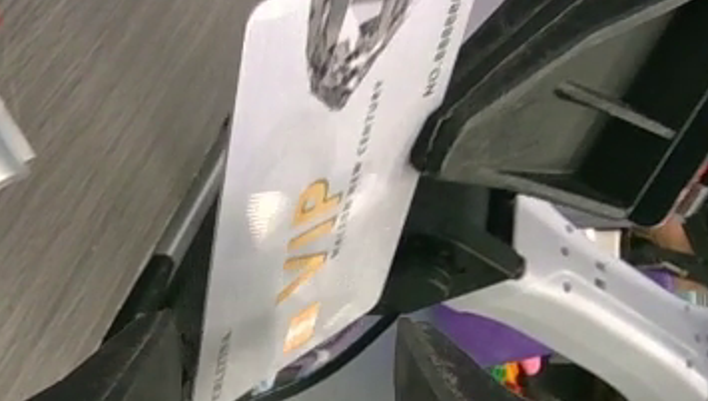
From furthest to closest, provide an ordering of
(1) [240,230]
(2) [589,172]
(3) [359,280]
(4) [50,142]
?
(4) [50,142] > (2) [589,172] > (3) [359,280] > (1) [240,230]

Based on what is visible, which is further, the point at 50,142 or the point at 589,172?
the point at 50,142

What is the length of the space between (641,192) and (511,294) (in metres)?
0.216

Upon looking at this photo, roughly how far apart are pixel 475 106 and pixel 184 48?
312 mm

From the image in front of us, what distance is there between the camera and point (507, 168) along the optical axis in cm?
18.2

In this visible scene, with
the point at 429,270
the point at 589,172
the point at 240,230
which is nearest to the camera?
the point at 240,230

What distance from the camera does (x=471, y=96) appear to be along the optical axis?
0.526ft

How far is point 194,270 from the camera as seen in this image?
1.378 ft

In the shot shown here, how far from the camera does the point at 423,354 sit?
12.1 centimetres

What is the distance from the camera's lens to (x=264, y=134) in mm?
119

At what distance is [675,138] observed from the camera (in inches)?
8.18

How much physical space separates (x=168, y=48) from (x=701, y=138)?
0.290 metres

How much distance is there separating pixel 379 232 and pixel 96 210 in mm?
234

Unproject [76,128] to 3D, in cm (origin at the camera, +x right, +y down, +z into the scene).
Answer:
(-11.9, -3.1, 36.1)

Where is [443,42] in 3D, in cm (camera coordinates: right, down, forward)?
(1.4, -2.6, 14.5)

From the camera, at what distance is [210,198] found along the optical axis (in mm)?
456

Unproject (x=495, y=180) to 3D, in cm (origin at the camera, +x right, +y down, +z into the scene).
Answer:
(2.8, -0.4, 17.6)

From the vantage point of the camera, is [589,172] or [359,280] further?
[589,172]

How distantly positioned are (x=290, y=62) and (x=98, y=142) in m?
0.280

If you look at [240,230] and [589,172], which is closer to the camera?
[240,230]

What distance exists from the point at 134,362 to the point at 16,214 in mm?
235

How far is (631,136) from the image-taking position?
211mm

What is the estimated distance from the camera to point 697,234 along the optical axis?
13.20 inches
